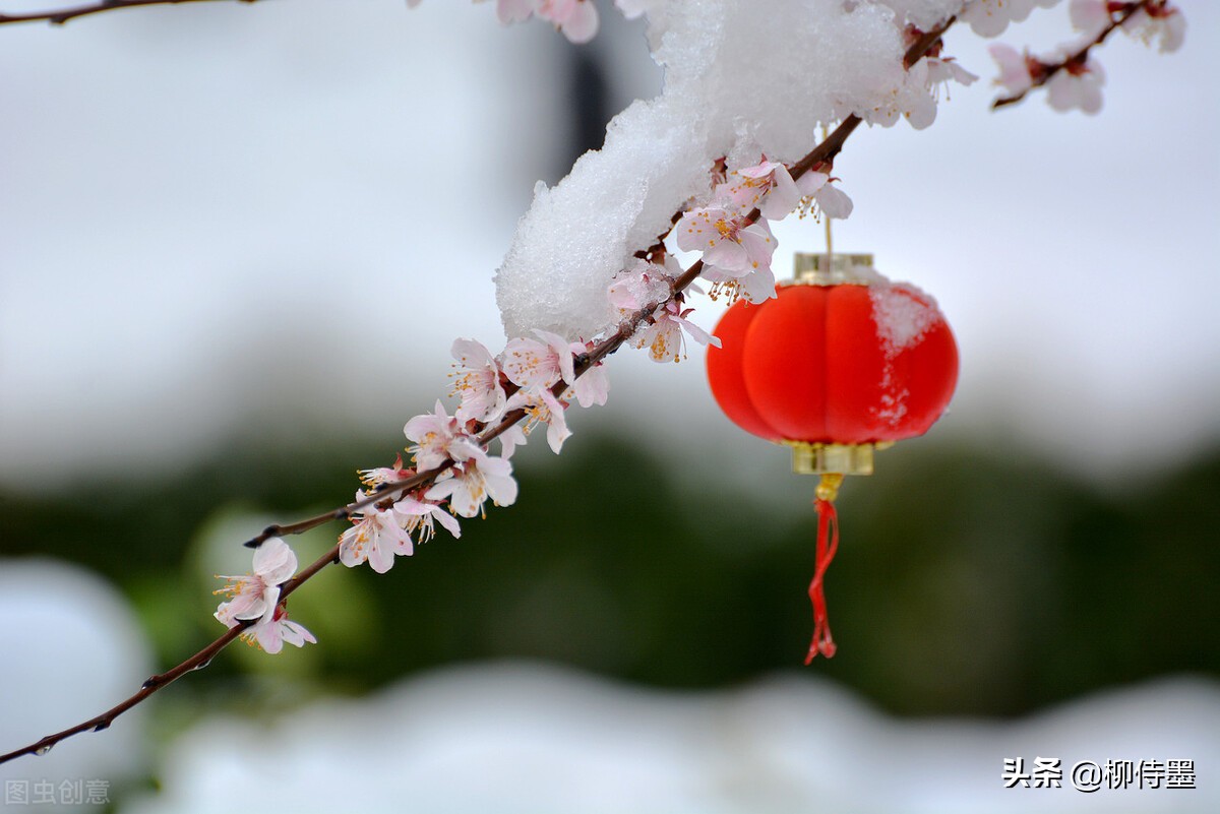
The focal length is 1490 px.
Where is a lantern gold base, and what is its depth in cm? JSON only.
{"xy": [834, 457], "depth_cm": 41.4}
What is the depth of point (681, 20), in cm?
32.9
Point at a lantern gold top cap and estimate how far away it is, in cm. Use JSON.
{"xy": [834, 269], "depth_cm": 41.6}
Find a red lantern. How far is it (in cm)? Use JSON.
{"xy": [832, 379], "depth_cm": 39.3}
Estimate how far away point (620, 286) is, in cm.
30.4
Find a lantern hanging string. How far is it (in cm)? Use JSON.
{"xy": [822, 563], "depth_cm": 41.4}
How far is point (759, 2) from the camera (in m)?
0.32
